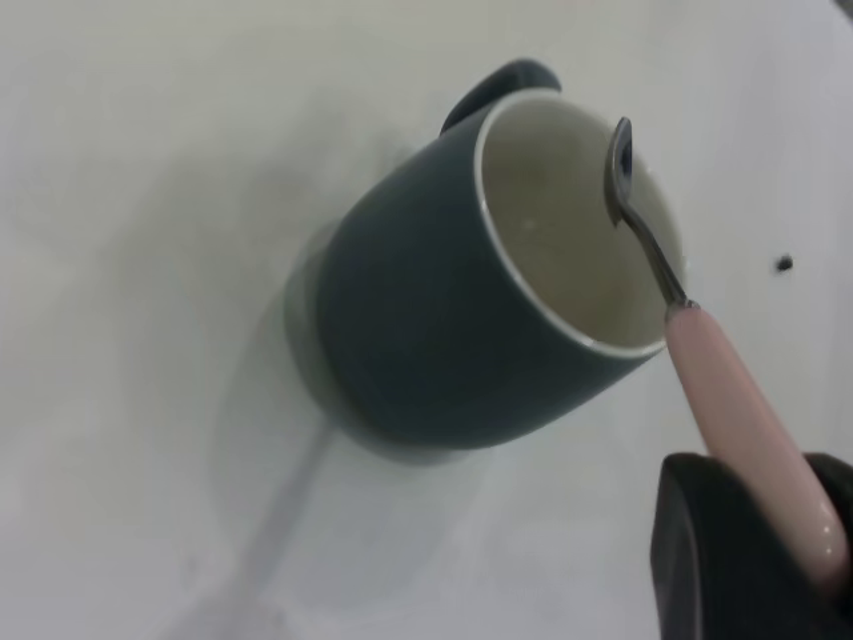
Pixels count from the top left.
<question>Estimate the cup located at (487,300)'s real width, not how big it looks in the image. Report lengths in m. Leave out the unit.</question>
<answer>0.101</answer>
<question>how far is the cup located at (487,300) from the spoon located at (807,530) in real life
Report lengths in m. Leave out the unit.</question>
<answer>0.113</answer>
<question>In this image, which is closer: the spoon located at (807,530) or the cup located at (487,300)?</question>
<answer>spoon</answer>
